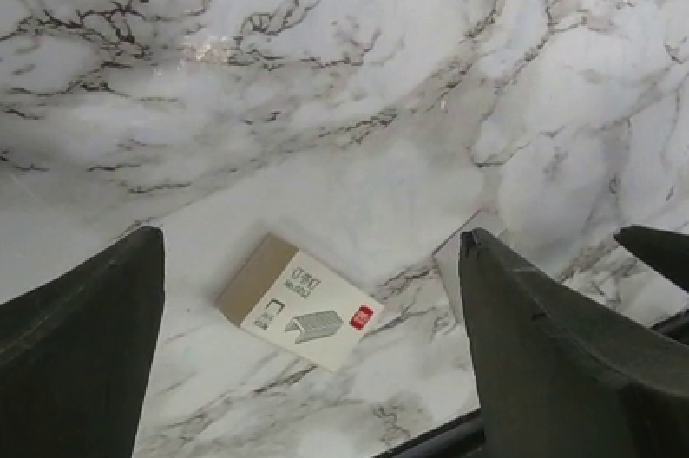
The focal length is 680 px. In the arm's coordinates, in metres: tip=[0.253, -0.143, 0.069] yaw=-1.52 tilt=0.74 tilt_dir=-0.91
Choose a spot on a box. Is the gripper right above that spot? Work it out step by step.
Box: pixel (285, 295)
Spot straight below the gripper: (196, 148)
Offset right in the picture: about 0.018 m
Offset up in the picture: about -0.052 m
Picture right, in the arm's axes = (cos(yaw), sin(yaw)) = (cos(-1.52), sin(-1.52)) = (0.051, -0.999)
Picture up, in the arm's axes = (-sin(yaw), cos(yaw)) = (0.999, 0.051)
Move = offset right * picture right + offset up * picture up = 0.018 * (0.051, -0.999) + (-0.052) * (0.999, 0.051) = (-0.051, -0.021) m
Goal = tip + move = (0.253, -0.143) + (-0.051, -0.021) = (0.202, -0.164) m
Distance to move = sqrt((-0.051)^2 + (-0.021)^2) = 0.055 m
Lined up (within 0.02 m)? 0.055 >= 0.02, so no
